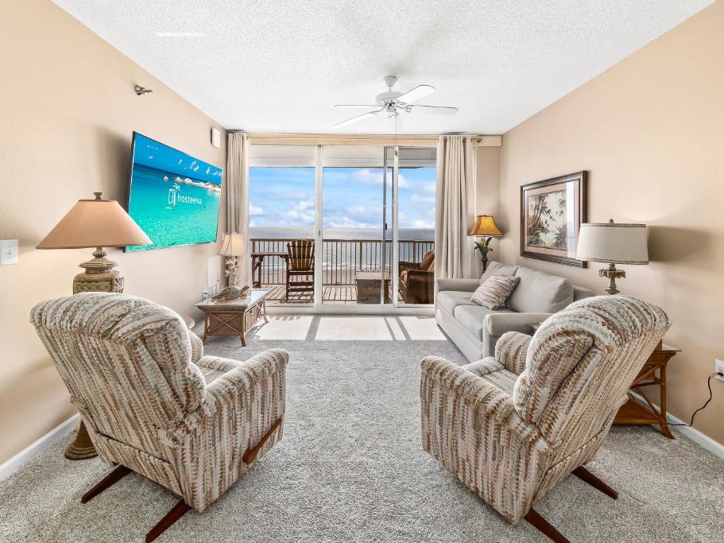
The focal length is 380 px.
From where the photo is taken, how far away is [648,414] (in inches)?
92.8

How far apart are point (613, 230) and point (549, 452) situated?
1.69 metres

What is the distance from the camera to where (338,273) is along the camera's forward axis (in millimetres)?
6823

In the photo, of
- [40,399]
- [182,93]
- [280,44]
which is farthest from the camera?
[182,93]

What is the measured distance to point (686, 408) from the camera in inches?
92.7

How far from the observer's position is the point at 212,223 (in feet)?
14.0

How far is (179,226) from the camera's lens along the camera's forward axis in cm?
345

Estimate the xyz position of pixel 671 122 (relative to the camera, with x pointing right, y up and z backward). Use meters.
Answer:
(1.95, 0.94, -2.44)

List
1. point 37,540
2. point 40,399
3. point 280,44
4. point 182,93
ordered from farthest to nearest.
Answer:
1. point 182,93
2. point 280,44
3. point 40,399
4. point 37,540

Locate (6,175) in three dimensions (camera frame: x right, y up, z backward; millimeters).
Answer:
(-1738, 470, -1796)

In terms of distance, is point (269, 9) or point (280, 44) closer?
point (269, 9)

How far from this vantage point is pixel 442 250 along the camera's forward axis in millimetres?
5157

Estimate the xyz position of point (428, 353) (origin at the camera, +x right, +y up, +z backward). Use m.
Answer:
(0.65, -0.80, -3.72)

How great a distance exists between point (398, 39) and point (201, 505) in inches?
112

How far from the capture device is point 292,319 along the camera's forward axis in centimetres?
506

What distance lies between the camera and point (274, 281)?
7253 mm

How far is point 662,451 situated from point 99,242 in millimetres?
3206

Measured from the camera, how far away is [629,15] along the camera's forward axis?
2291 millimetres

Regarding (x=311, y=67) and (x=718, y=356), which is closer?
(x=718, y=356)

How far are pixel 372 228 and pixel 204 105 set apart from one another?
8.52ft

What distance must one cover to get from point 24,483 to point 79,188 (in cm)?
164

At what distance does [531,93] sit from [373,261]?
370 cm
